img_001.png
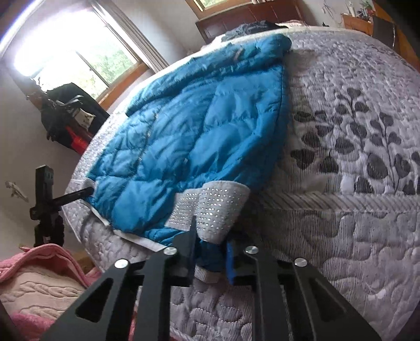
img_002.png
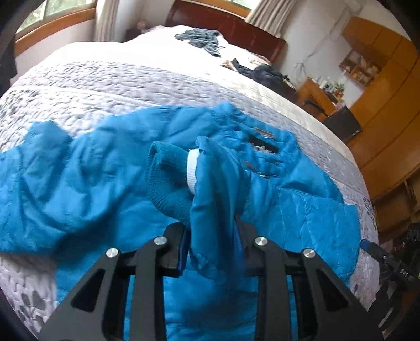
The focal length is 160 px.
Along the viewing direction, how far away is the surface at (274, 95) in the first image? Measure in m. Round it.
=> 0.15 metres
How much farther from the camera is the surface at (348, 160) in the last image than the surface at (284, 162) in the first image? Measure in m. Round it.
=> 0.39 metres
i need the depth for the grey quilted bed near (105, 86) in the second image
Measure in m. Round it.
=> 0.23 metres
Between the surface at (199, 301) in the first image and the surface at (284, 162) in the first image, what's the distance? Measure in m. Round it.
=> 0.15 metres
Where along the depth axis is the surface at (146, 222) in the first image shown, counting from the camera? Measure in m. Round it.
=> 0.16 metres
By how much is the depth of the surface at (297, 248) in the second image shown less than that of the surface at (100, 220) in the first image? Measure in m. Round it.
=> 0.07 metres
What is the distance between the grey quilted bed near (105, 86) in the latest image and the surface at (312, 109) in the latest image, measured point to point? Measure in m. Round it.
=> 2.24 metres
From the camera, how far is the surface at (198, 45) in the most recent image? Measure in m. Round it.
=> 1.49 metres
